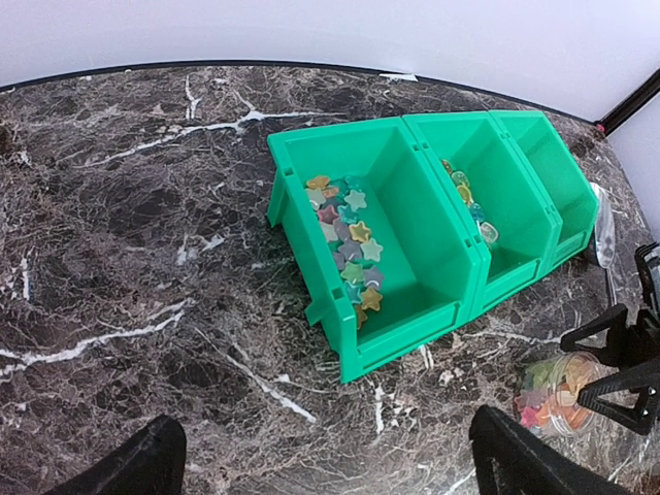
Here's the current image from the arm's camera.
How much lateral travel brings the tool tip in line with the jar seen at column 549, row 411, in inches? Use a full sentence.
I need to move sideways to line up with the jar seen at column 549, row 411, and the move is 8.0 in right.

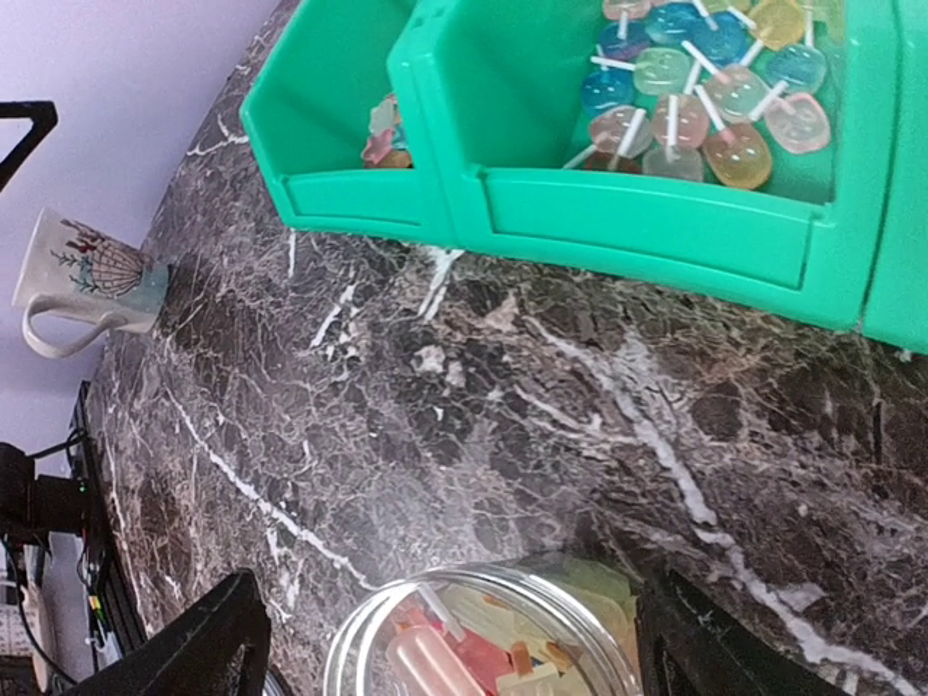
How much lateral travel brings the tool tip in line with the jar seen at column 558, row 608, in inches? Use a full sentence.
I need to move sideways to line up with the jar seen at column 558, row 608, and the move is 0.9 in right.

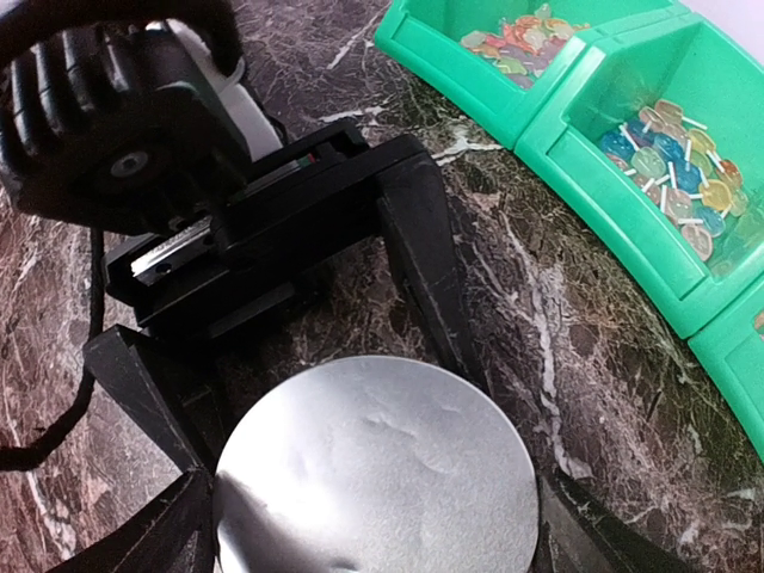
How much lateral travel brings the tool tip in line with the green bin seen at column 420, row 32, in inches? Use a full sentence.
I need to move sideways to line up with the green bin seen at column 420, row 32, and the move is 1.1 in right.

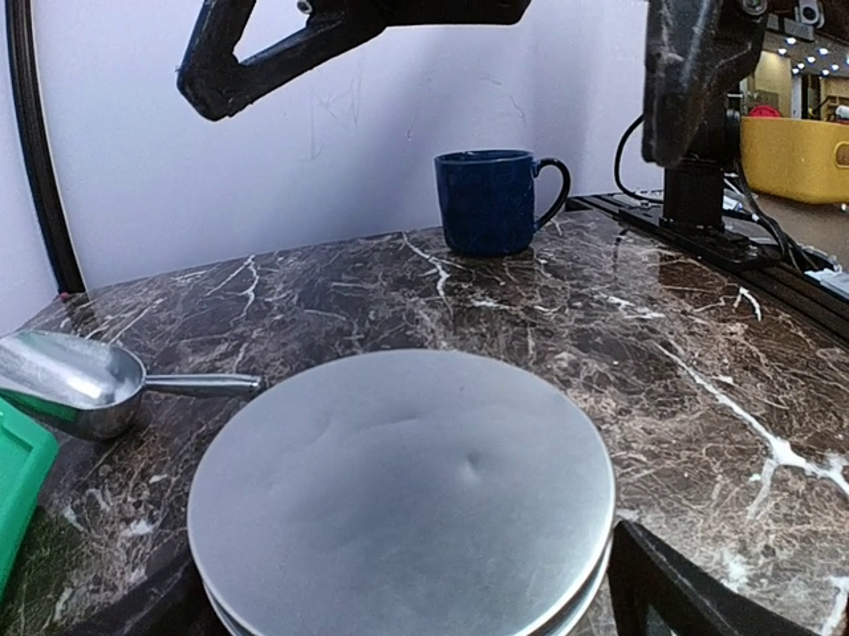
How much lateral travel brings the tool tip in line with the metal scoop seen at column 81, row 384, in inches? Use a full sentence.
I need to move sideways to line up with the metal scoop seen at column 81, row 384, and the move is 7.0 in left.

